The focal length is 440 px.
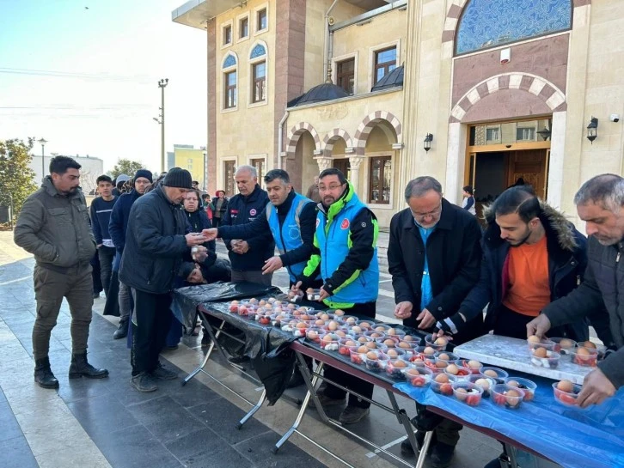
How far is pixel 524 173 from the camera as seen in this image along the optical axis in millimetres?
13328

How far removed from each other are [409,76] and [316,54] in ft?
21.6

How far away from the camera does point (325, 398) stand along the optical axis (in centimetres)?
347

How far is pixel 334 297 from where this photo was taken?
3334 millimetres

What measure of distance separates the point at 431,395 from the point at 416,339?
25.6 inches

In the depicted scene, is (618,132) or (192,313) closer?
(192,313)

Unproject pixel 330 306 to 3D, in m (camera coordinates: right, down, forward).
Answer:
(0.14, 0.55, 3.34)

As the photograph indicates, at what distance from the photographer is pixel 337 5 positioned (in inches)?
742

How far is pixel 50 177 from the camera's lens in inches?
141

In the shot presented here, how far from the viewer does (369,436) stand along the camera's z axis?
9.76 ft

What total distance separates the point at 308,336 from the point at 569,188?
382 inches

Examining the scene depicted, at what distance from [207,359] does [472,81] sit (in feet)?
34.7

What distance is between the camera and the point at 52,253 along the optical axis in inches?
135

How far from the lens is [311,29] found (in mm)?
18219

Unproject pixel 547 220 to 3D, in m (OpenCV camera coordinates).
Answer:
(1.28, -0.07, 2.40)

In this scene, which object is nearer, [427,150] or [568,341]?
[568,341]

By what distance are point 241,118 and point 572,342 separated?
1927 cm

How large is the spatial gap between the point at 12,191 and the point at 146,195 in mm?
20022

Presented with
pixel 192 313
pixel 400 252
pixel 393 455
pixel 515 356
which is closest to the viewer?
pixel 515 356

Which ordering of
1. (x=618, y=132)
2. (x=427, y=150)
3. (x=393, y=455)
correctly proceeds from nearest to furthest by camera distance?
(x=393, y=455)
(x=618, y=132)
(x=427, y=150)

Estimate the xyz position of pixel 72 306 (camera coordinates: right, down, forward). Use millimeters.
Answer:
(-2033, 613, 3748)

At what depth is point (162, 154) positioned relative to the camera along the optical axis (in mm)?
24484

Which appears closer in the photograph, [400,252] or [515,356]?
[515,356]
